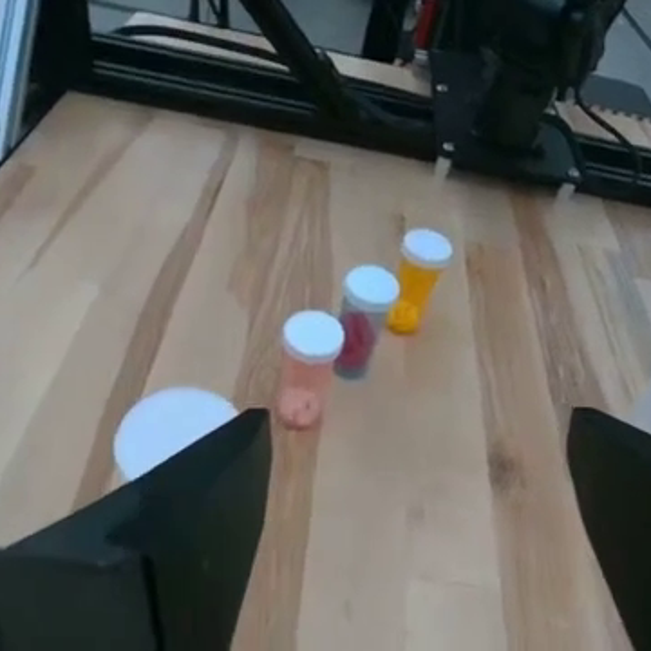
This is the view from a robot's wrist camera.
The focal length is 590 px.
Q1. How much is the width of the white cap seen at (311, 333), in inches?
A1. Looks like 1.0 inches.

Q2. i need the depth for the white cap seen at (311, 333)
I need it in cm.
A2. The white cap seen at (311, 333) sits about 25.3 centimeters away.

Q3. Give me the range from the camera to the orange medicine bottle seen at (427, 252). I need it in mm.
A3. 310 millimeters, roughly.

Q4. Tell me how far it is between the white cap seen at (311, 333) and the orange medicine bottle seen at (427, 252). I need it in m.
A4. Best guess: 0.091 meters.

